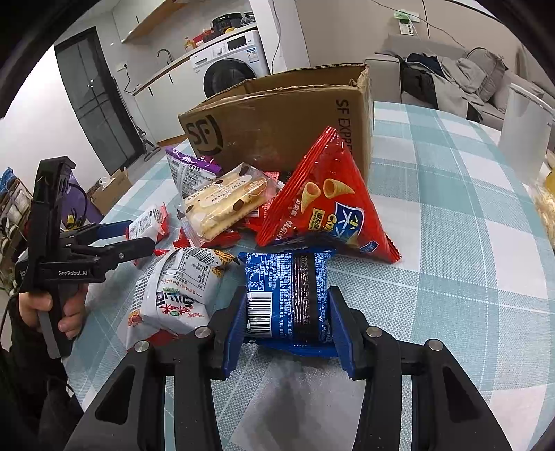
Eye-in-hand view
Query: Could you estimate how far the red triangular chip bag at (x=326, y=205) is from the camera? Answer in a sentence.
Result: It's 11.9 cm away.
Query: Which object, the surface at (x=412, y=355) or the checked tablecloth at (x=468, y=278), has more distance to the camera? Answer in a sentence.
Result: That would be the checked tablecloth at (x=468, y=278).
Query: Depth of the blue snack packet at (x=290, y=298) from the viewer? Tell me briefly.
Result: 10.7 cm.
